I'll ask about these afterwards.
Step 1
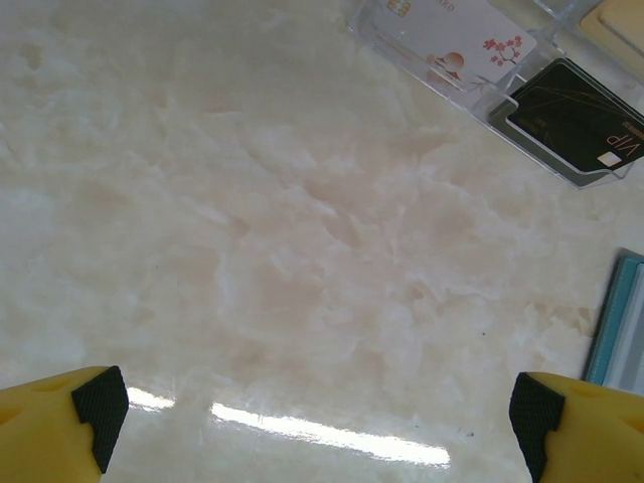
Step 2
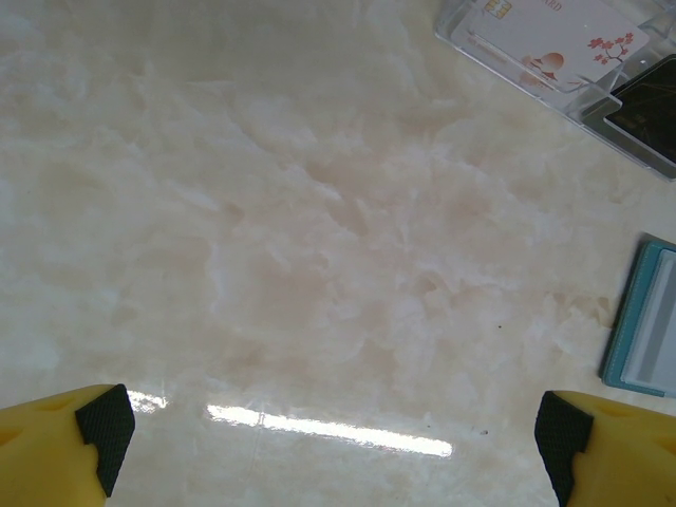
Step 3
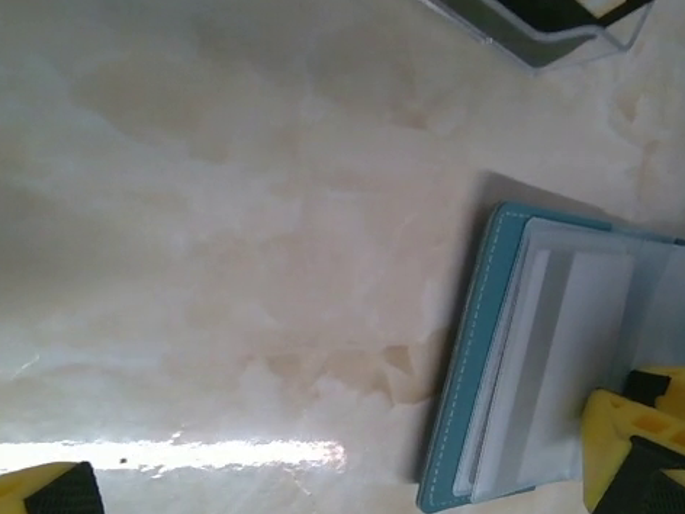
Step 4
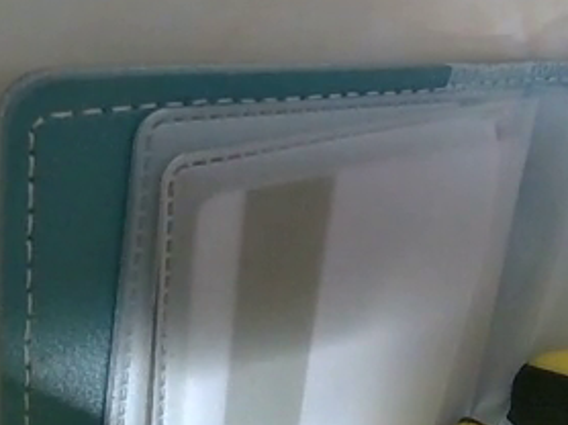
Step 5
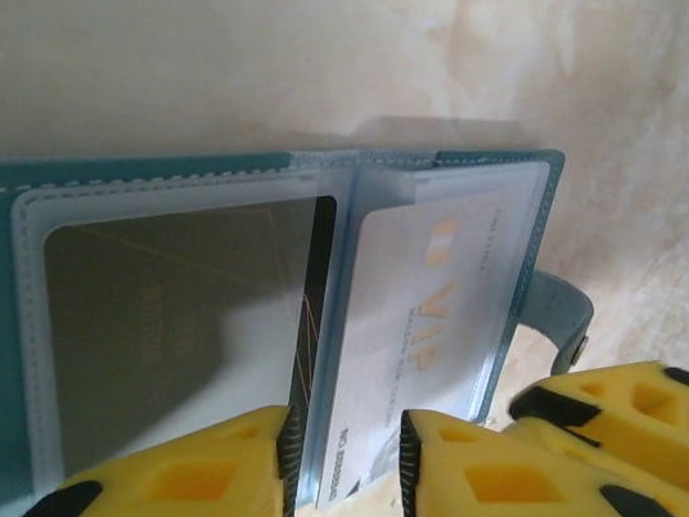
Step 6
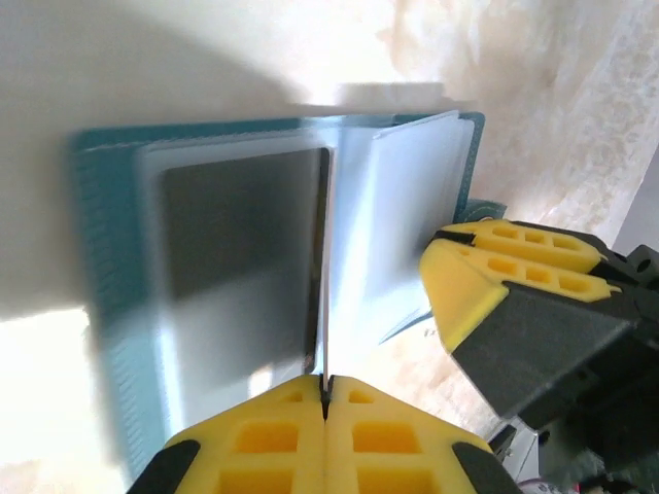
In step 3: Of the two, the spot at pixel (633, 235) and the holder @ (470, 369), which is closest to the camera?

The holder @ (470, 369).

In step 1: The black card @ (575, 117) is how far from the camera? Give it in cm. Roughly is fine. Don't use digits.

Twenty-four centimetres.

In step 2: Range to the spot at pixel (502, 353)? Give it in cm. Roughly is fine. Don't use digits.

Twenty-seven centimetres.

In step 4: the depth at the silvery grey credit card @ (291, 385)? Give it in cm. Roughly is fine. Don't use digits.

Eleven centimetres.

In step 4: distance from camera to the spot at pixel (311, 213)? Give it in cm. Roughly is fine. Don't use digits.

Ten centimetres.

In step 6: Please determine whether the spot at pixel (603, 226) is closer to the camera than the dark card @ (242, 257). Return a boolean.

False

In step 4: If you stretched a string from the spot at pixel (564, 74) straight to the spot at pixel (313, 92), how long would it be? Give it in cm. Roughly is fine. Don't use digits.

Five centimetres.

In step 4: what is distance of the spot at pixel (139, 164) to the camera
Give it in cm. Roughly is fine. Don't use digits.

Eight centimetres.

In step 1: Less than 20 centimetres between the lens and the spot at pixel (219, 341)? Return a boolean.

False

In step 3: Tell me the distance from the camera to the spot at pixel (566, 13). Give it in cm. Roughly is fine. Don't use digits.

Fifteen centimetres.

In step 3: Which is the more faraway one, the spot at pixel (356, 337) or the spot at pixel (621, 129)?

The spot at pixel (621, 129).

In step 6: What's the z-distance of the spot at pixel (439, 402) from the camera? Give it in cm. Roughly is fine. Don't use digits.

Twenty-nine centimetres.

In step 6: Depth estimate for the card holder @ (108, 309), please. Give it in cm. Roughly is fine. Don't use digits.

Nine centimetres.

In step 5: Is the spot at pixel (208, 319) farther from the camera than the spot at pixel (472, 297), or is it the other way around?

The spot at pixel (472, 297).

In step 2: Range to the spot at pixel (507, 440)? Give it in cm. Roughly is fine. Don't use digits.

Twenty-eight centimetres.

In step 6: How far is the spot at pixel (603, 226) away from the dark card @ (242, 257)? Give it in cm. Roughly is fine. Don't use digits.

Forty-eight centimetres.

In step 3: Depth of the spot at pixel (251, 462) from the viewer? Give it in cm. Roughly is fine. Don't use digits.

Sixteen centimetres.

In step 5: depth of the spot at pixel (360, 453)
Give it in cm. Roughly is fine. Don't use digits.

Fourteen centimetres.

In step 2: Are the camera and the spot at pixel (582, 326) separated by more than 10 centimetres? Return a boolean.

True

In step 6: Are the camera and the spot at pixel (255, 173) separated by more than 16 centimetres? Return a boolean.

False

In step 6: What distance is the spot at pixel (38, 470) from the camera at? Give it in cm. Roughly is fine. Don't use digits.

Ten centimetres.

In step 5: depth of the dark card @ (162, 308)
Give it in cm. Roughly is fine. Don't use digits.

Nine centimetres.

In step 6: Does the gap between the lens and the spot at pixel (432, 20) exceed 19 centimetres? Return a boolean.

False

